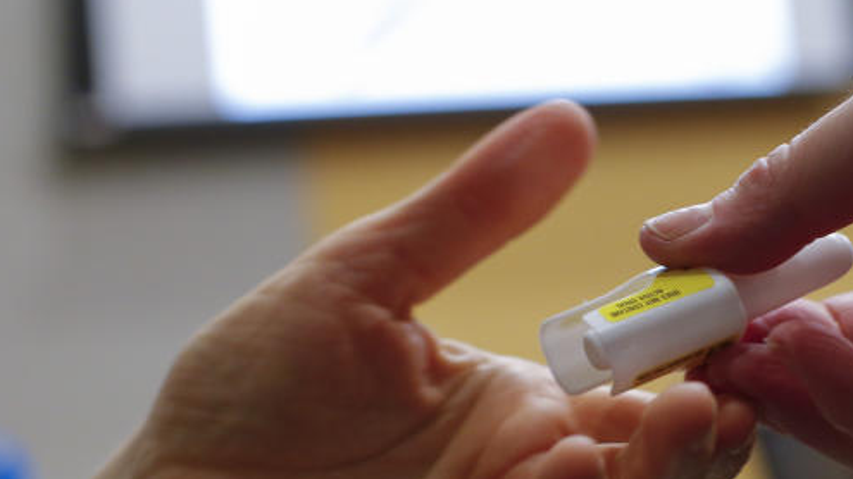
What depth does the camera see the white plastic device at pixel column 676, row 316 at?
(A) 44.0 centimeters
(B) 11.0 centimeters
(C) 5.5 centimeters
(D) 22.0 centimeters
A
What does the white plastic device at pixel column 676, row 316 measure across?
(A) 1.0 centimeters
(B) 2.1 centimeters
B
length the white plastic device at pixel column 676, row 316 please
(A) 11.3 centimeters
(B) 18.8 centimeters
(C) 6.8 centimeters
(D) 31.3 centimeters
C
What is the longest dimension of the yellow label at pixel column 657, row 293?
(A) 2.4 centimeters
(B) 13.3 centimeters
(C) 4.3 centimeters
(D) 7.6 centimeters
A
